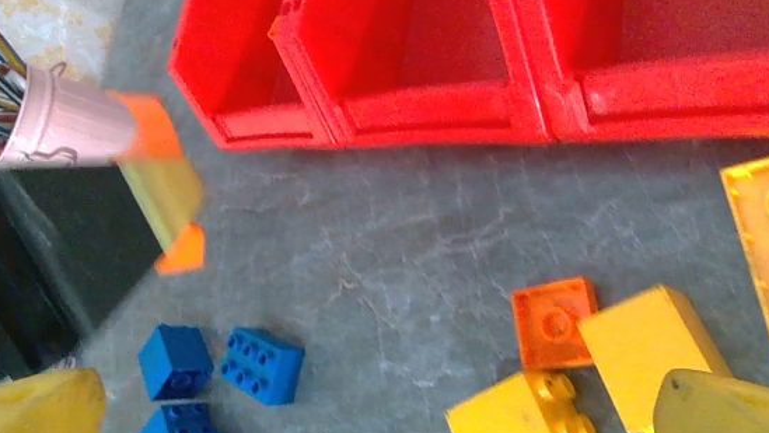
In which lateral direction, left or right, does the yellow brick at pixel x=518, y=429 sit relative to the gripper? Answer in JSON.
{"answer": "right"}

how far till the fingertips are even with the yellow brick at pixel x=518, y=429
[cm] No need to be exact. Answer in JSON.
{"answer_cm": 7}

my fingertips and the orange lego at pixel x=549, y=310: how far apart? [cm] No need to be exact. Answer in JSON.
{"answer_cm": 14}

